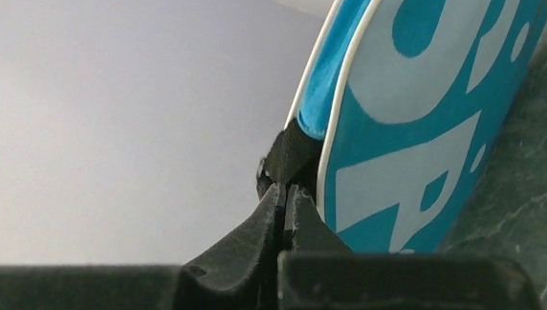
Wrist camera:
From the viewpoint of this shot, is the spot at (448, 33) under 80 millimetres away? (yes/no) No
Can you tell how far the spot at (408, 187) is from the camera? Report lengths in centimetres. In this image, the depth of the spot at (408, 187) is roughly 20.7 centimetres.
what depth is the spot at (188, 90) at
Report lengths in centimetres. The spot at (188, 90) is at a depth of 90.7 centimetres.
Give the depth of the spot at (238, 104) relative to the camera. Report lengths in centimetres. The spot at (238, 104) is at a depth of 92.5 centimetres.
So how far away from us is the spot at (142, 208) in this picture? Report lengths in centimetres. The distance from the camera to the spot at (142, 208) is 89.8 centimetres.
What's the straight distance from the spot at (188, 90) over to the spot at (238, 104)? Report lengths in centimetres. In the real scene, the spot at (188, 90) and the spot at (238, 104) are separated by 11.0 centimetres, point to point.
